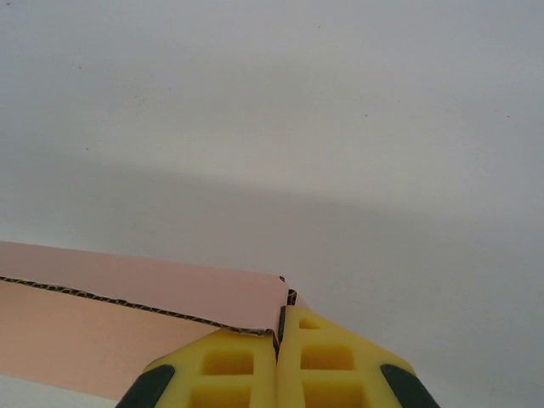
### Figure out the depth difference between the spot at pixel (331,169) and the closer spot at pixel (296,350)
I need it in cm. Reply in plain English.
Roughly 17.3 centimetres farther from the camera.

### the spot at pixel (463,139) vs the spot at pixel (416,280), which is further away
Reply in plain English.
I'd go with the spot at pixel (463,139).

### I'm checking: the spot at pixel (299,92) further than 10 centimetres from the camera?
Yes

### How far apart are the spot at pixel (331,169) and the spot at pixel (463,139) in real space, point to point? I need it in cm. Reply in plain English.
Somewhere around 9.5 centimetres.

